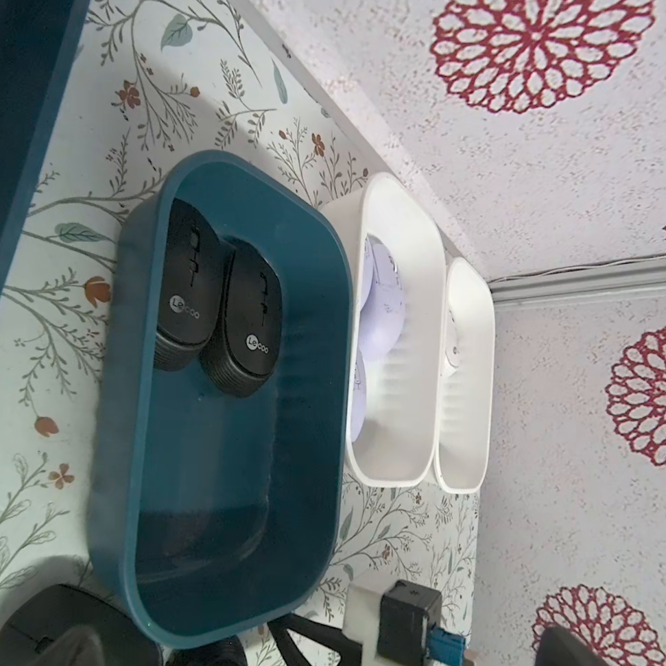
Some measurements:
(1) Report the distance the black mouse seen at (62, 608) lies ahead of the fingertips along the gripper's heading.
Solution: 95 millimetres or so.
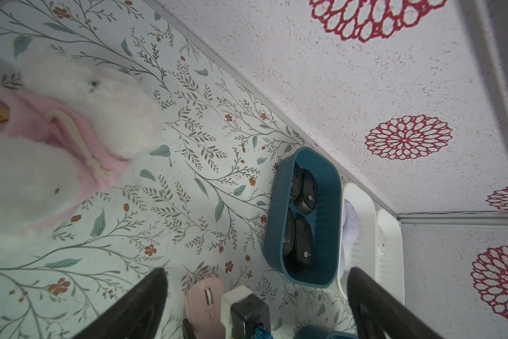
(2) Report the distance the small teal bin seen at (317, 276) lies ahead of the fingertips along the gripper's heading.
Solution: 187 millimetres or so.
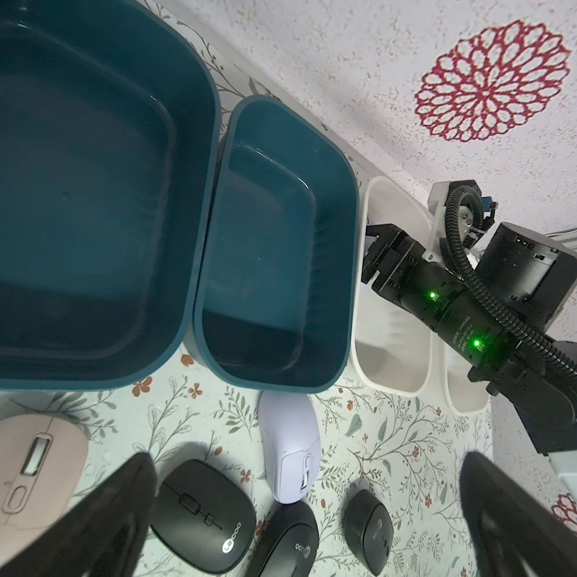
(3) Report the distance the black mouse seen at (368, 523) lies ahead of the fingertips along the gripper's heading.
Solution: 149 millimetres or so.
